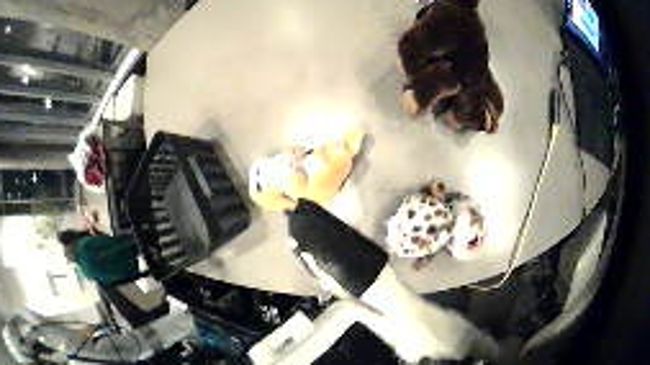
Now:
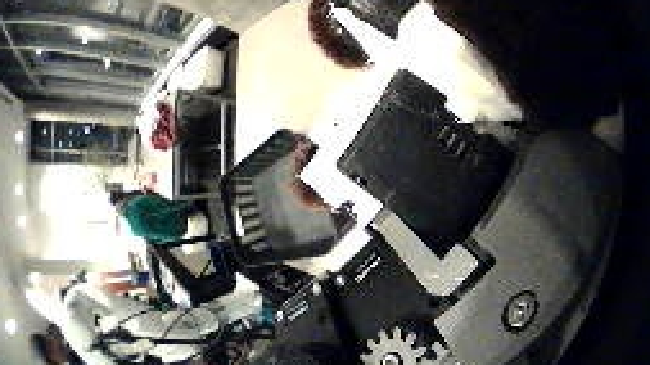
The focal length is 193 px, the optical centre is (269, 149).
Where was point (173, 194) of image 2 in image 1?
[112, 229]
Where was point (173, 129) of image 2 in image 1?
[103, 161]
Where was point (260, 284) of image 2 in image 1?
[187, 301]
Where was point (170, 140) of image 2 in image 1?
[102, 172]
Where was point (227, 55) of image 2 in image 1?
hidden
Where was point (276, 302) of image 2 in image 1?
[204, 318]
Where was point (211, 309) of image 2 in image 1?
[142, 332]
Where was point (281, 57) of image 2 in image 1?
[175, 70]
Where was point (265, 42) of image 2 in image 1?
[164, 58]
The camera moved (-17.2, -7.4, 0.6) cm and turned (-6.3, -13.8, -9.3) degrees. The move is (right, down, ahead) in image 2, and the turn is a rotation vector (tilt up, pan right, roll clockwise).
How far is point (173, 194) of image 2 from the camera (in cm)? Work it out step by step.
Same point in image 1: (112, 229)
Lens distortion: too large to triangulate
Depth by eye ≈ 147.3 cm
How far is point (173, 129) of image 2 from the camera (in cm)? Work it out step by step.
Same point in image 1: (103, 161)
Lens distortion: too large to triangulate
Depth by eye ≈ 146.5 cm
